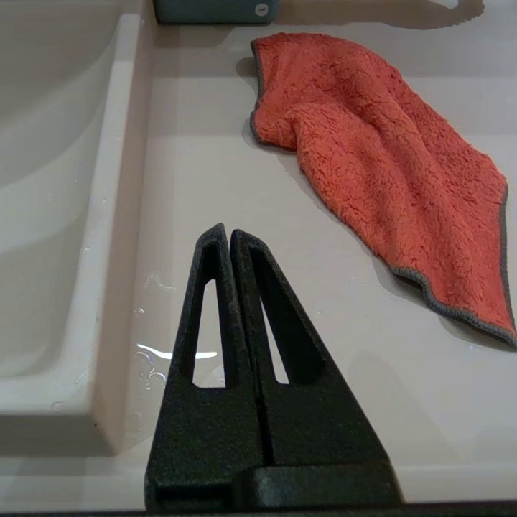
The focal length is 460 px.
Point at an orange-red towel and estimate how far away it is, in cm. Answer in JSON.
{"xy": [383, 173], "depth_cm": 30.1}
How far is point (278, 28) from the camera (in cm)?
41.5
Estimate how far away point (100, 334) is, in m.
0.207
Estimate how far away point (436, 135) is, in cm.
32.3
